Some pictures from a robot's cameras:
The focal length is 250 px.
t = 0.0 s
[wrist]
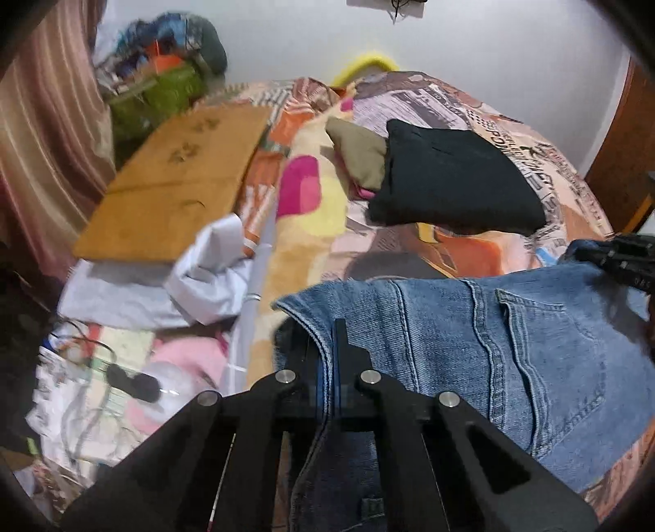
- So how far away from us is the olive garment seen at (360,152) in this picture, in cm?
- 31.7 centimetres.
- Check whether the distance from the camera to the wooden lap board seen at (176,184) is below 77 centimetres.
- Yes.
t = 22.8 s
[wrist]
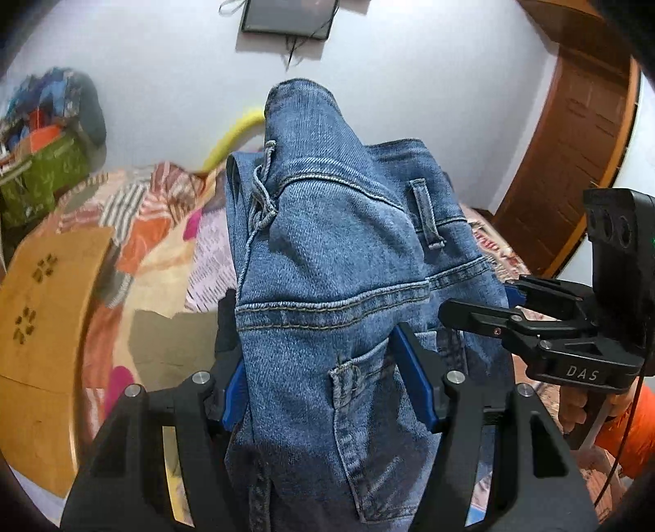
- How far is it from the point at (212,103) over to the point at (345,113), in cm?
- 69.4 centimetres.
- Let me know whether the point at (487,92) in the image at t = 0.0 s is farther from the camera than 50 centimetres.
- Yes.
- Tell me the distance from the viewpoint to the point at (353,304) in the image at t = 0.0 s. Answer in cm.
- 12.4 centimetres.
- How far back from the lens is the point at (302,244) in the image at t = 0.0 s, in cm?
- 21.4 centimetres.
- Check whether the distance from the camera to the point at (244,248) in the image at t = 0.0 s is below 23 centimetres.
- No.
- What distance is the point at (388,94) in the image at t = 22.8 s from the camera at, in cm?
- 113.3 centimetres.
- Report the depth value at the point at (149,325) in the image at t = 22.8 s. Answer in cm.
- 20.3 centimetres.
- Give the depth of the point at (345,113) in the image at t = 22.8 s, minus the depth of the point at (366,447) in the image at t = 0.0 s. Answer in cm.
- 108.8 centimetres.
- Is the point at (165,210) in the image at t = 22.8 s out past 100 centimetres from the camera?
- No.
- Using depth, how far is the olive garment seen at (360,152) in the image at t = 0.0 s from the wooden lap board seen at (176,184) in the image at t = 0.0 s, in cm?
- 32.1 centimetres.
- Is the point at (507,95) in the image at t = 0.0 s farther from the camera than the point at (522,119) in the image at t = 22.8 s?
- No.
